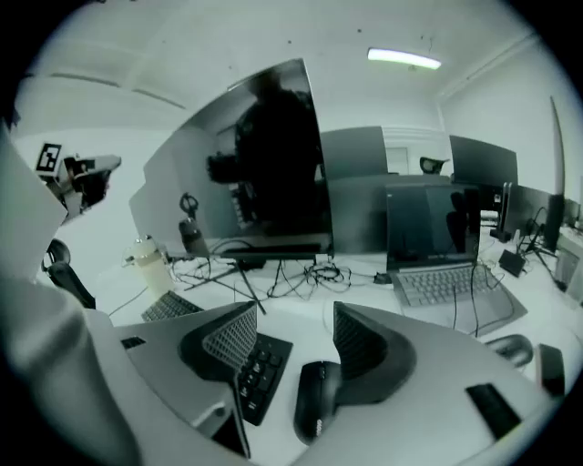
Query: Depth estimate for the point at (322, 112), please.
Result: 255 centimeters
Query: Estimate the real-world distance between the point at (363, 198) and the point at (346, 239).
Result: 15 centimeters
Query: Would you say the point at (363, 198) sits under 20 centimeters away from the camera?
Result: no
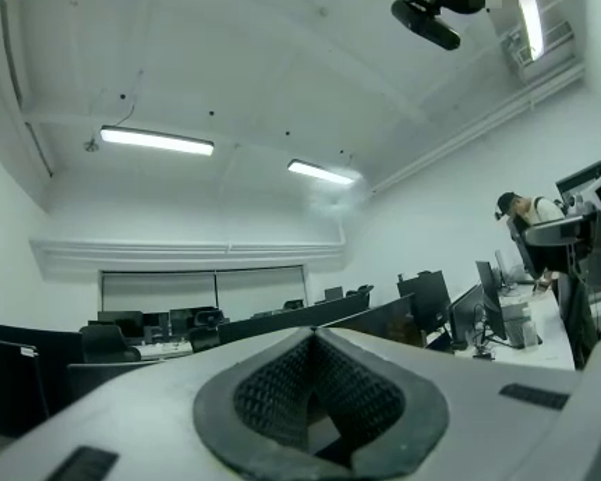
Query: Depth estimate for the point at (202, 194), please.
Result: 351 centimeters
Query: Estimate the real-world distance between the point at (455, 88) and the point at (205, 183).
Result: 443 centimeters
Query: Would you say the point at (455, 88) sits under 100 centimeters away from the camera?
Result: no
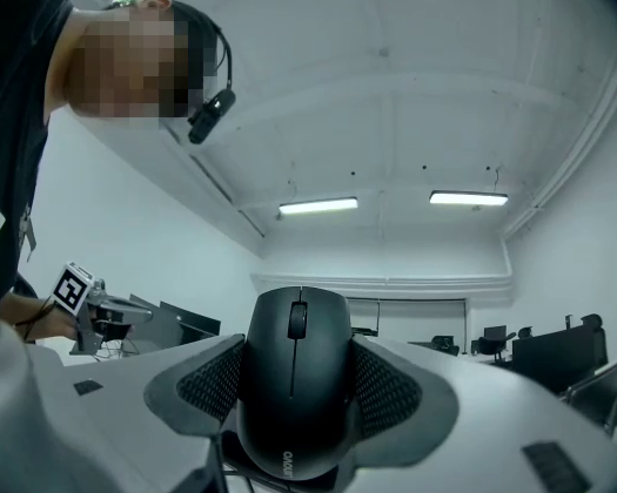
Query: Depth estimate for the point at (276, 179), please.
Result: 306 centimeters
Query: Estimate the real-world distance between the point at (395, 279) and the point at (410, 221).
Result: 140 centimeters
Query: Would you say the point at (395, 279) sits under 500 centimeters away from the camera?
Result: yes
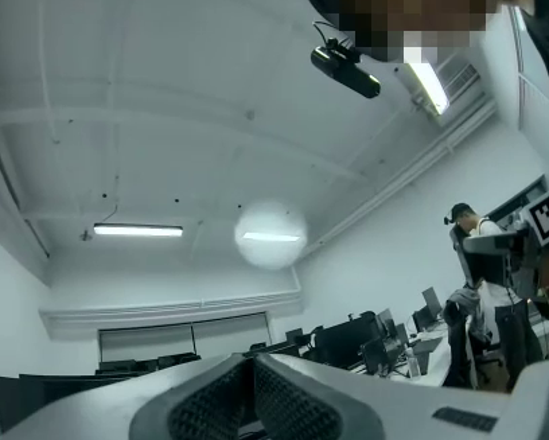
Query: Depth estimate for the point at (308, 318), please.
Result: 481 centimeters
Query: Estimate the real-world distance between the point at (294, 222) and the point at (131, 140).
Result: 360 centimeters
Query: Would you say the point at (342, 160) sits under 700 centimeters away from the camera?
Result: yes
